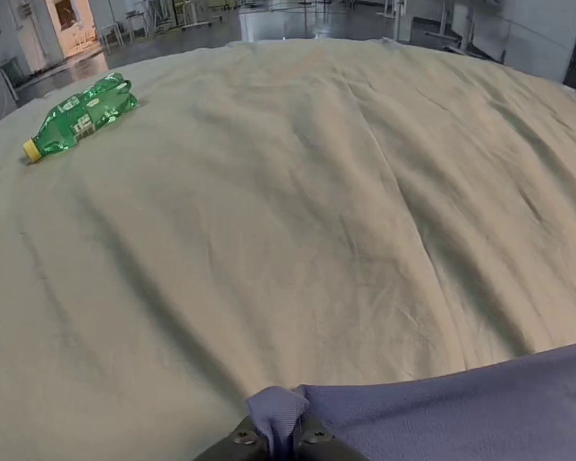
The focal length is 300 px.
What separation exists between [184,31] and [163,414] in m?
5.296

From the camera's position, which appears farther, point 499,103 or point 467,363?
point 499,103

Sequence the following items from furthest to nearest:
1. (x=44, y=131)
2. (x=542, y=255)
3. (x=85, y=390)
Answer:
(x=44, y=131)
(x=542, y=255)
(x=85, y=390)

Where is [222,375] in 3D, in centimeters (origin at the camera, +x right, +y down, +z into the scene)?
(-2.6, 5.7, 11.0)

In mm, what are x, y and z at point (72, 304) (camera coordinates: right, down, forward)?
(-120, 36, 137)

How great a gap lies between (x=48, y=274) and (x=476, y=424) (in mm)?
256

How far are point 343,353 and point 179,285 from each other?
0.278 ft

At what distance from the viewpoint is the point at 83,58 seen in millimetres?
4156

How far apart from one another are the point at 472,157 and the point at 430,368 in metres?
0.189

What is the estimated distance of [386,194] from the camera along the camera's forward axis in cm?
18.5

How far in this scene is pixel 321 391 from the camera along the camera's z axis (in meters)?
0.105

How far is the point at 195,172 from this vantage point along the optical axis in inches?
8.36

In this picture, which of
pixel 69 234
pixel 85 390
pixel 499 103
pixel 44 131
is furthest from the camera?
pixel 499 103

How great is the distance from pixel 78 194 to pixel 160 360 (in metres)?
0.175

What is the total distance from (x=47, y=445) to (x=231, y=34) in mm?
4155

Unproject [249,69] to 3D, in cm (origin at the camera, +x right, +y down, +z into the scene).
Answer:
(-5.2, -23.3, 40.1)

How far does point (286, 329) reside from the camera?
0.124 m

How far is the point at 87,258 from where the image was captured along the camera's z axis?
16.0cm

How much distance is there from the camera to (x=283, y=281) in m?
0.141

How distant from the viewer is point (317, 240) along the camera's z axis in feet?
0.523

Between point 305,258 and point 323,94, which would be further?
point 323,94

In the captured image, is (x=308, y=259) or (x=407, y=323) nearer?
(x=407, y=323)

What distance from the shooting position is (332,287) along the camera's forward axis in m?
0.138
